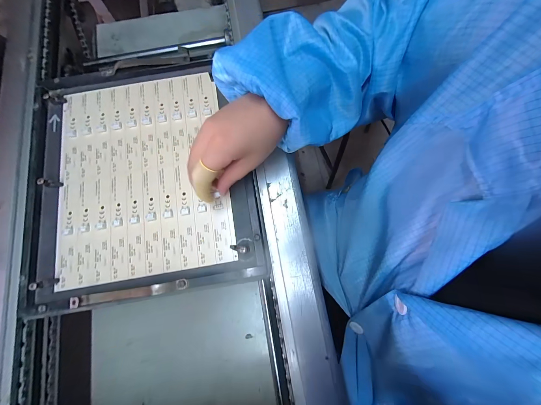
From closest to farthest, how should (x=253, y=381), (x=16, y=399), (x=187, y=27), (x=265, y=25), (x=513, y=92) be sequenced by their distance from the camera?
(x=513, y=92) → (x=265, y=25) → (x=16, y=399) → (x=253, y=381) → (x=187, y=27)

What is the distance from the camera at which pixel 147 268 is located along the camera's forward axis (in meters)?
0.27

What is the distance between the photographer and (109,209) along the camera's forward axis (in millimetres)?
288

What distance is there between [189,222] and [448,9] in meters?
0.34

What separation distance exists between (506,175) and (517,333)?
0.325 feet

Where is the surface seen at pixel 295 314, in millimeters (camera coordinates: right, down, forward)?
(26, 118, 247)

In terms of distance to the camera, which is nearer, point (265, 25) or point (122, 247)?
point (265, 25)

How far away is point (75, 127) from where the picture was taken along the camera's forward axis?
31.6cm

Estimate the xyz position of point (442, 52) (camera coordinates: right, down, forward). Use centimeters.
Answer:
(17.0, -14.8, 23.3)

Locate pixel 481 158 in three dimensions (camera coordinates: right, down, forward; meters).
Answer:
(0.156, -0.032, 0.175)

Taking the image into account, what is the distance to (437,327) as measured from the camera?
0.598 ft

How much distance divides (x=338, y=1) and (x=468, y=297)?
1630 millimetres

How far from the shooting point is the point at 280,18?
22.6 cm

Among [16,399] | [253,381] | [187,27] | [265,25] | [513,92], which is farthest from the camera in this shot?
[187,27]

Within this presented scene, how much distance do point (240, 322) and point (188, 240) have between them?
16.6 cm

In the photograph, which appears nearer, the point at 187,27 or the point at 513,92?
the point at 513,92

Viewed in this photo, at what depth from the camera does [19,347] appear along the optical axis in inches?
9.99

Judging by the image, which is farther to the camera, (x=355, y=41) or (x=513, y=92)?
(x=355, y=41)

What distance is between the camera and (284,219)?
27.0 centimetres

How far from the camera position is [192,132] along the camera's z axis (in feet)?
1.02

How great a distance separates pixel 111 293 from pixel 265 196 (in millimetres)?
197

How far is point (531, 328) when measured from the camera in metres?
0.14

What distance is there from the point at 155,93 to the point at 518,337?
1.402 feet
